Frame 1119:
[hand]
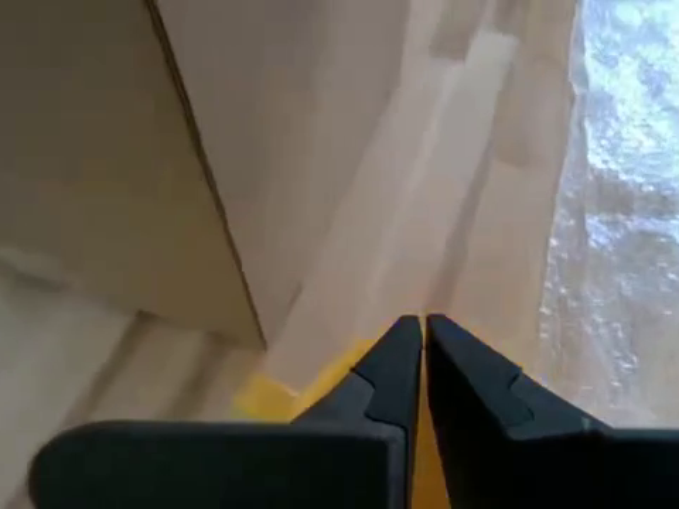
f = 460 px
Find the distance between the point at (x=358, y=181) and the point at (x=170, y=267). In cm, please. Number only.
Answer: 15.7
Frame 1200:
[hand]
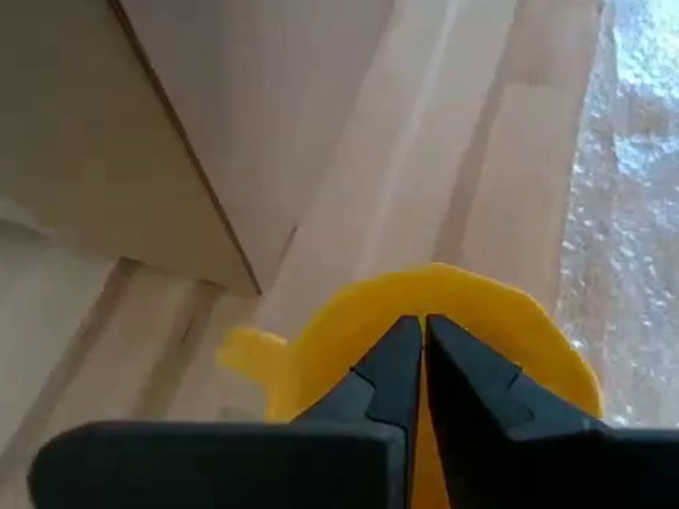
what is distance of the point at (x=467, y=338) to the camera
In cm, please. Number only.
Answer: 8.9
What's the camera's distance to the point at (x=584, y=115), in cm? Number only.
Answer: 26.6
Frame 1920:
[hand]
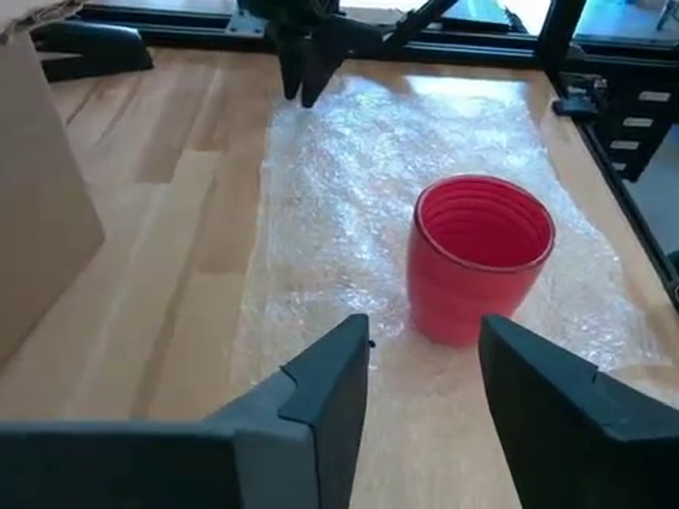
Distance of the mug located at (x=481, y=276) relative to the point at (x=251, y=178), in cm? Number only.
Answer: 27.5
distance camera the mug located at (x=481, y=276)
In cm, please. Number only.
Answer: 25.9
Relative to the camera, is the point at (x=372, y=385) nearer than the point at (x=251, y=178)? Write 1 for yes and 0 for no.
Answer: 1
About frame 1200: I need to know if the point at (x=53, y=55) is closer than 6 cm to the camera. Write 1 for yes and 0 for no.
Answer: 0
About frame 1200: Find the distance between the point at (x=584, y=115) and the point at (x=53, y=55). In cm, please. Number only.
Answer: 26.7
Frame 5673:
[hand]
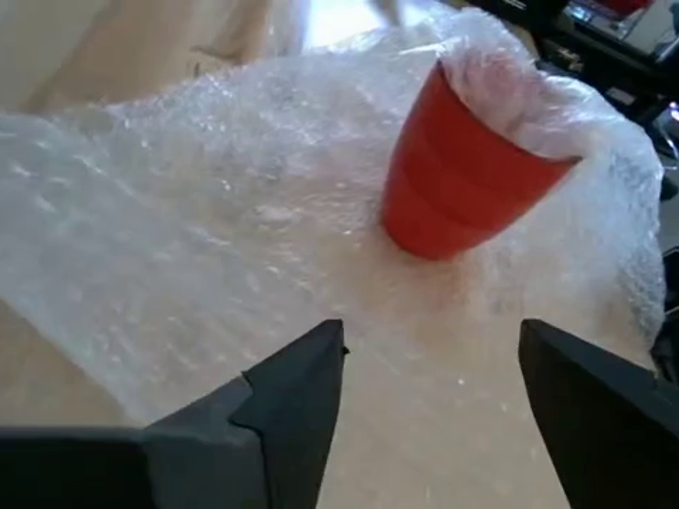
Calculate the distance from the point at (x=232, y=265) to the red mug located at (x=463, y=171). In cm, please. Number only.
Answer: 12.4
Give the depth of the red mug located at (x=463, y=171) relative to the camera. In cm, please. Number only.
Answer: 21.5
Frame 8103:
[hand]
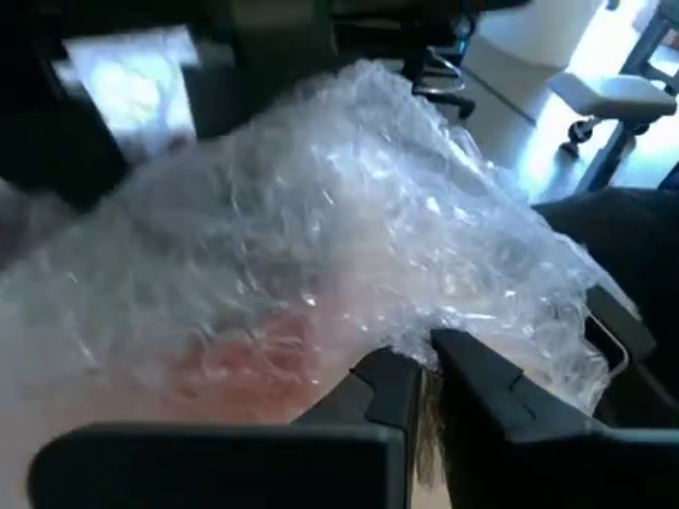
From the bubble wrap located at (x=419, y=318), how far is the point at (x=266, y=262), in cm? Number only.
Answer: 4.3
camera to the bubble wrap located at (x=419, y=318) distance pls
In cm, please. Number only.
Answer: 10.3
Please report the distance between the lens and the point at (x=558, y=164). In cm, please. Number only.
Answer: 174.2
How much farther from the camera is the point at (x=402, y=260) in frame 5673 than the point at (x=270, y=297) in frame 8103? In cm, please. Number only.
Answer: 16.1
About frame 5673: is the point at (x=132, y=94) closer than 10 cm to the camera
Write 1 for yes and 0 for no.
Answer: 0
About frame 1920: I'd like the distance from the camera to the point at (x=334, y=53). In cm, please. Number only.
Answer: 49.7
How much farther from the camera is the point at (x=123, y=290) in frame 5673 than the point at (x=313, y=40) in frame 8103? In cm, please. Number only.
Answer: 9.3
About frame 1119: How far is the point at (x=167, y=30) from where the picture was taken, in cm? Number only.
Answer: 10.7
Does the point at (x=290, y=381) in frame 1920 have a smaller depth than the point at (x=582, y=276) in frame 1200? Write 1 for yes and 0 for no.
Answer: 1
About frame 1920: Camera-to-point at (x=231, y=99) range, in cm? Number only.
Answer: 55.4
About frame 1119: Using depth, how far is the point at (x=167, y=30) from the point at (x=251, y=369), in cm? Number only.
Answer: 19.1
